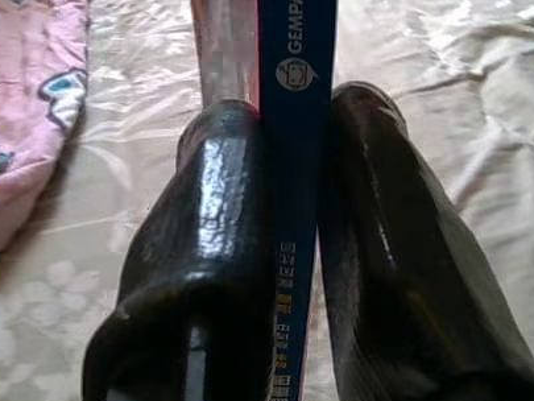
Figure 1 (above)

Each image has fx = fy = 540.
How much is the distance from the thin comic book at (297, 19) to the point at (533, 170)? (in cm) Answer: 52.9cm
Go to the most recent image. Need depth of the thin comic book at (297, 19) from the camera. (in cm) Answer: 6.8cm
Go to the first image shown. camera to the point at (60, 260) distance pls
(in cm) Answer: 53.9cm
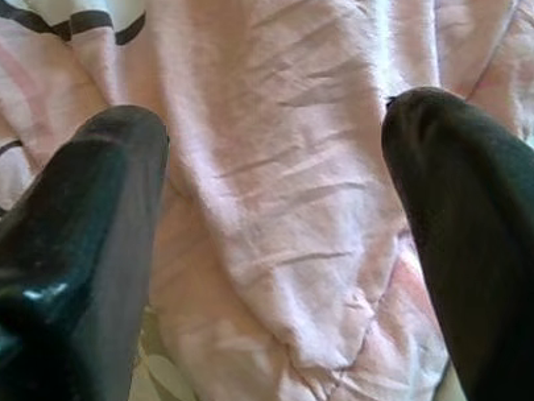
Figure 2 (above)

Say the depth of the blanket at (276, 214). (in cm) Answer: 23.8cm
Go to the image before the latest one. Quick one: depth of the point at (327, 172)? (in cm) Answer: 8.3cm
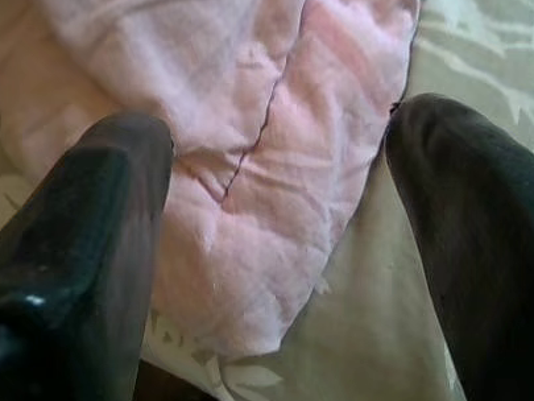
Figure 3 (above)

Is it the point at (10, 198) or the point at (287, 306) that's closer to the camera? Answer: The point at (287, 306)
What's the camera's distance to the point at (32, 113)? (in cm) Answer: 17.7cm
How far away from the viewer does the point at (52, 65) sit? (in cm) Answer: 16.8cm
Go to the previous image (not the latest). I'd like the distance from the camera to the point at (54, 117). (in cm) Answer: 27.9cm
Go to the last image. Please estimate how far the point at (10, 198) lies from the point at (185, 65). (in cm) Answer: 9.7cm
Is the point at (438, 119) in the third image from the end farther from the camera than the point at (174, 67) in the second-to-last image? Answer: Yes
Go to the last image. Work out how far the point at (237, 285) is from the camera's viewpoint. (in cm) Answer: 17.1cm
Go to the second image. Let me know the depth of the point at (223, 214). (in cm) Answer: 23.8cm
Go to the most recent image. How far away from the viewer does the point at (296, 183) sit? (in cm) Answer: 17.4cm
